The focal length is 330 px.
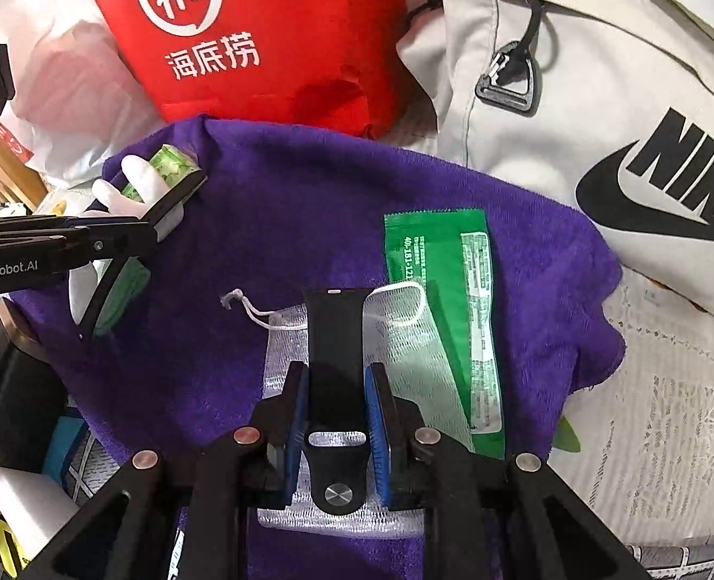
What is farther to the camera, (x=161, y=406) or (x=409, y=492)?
(x=161, y=406)

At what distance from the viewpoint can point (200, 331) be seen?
16.7 centimetres

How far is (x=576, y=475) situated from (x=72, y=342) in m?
0.287

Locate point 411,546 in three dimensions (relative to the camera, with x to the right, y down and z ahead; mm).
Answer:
(23, 99, 100)

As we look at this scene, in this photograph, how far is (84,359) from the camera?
14.6 cm

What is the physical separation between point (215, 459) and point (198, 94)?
0.270 m

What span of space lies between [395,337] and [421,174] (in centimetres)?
9.1

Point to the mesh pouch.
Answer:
(400, 347)

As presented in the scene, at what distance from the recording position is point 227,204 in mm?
214

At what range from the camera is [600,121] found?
0.109 metres

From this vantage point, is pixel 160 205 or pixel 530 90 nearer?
pixel 530 90

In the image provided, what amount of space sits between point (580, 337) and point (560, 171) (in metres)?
0.083

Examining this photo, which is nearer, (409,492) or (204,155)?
(409,492)

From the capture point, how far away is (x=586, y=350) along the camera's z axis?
4.18 inches

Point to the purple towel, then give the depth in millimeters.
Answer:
[303,201], 204 millimeters

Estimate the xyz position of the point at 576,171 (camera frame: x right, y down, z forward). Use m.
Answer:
(0.108, -0.057, 0.130)

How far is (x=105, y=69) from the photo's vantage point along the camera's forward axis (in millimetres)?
208

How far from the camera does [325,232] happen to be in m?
0.190

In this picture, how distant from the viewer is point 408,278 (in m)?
0.161
